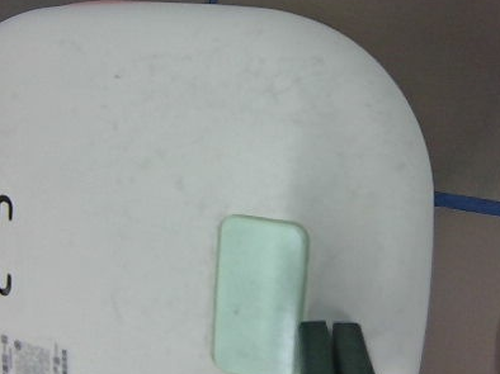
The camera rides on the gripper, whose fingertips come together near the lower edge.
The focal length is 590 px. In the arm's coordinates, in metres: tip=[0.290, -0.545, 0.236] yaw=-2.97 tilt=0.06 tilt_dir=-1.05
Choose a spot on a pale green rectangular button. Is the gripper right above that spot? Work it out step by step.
Pale green rectangular button: at (260, 296)
Spot straight below the gripper: (325, 319)
Error right in the picture ≈ -0.022 m
Error up in the picture ≈ 0.008 m
Picture right, in the arm's axes = (cos(yaw), sin(yaw)) = (cos(-2.97), sin(-2.97)) = (-0.985, -0.171)
Picture up, in the arm's axes = (-sin(yaw), cos(yaw)) = (0.171, -0.985)
Move = error right × picture right + error up × picture up = -0.022 × (-0.985, -0.171) + 0.008 × (0.171, -0.985) = (0.023, -0.004) m
Target = tip + move = (0.290, -0.545) + (0.023, -0.004) = (0.313, -0.549) m
Length of the move = √(0.023² + (-0.004)²) = 0.023 m
Lined up (within 0.02 m)? 0.023 ≥ 0.02, so no
